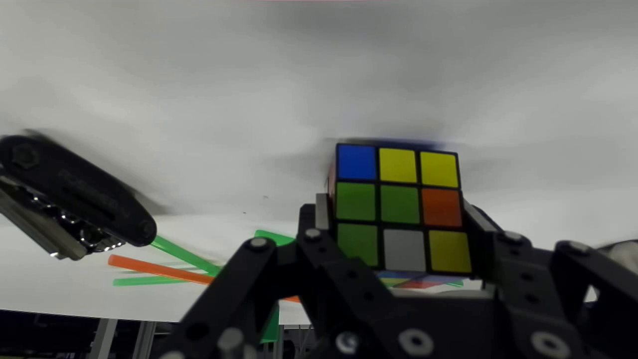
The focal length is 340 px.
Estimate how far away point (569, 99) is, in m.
0.13
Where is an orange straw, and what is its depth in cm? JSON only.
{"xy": [118, 261], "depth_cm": 23.9}
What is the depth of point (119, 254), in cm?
29.3
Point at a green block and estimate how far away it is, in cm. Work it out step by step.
Location: (355, 193)
Endpoints: (336, 201), (375, 201)
Size in pixels = 375 − 336 = 39 px
Physical size ≈ 1.7 cm
Distance = focal length × physical size / size in pixels = 340 × 1.7 / 39 = 14.8 cm
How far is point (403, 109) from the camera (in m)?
0.14
